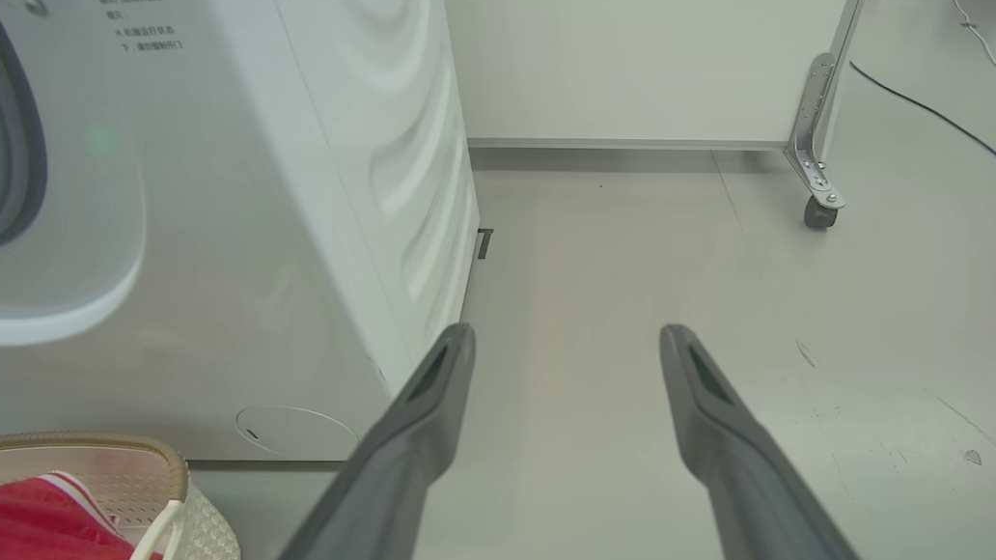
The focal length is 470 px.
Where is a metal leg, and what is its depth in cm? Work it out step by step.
Location: (824, 202)
Endpoints: (809, 75), (817, 227)
Size in the image = √((817 − 809)² + (227 − 75)²) = 152 px
Physical size ≈ 25.7 cm
Depth = focal length × physical size ÷ size in the image = 470 × 25.7 ÷ 152 = 79.5 cm
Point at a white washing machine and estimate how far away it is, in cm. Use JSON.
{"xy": [203, 245], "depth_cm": 28.7}
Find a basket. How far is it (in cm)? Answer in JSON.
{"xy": [129, 467], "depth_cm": 39.7}
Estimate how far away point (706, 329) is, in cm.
64.8
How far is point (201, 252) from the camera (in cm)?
29.1
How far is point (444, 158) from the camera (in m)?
0.603
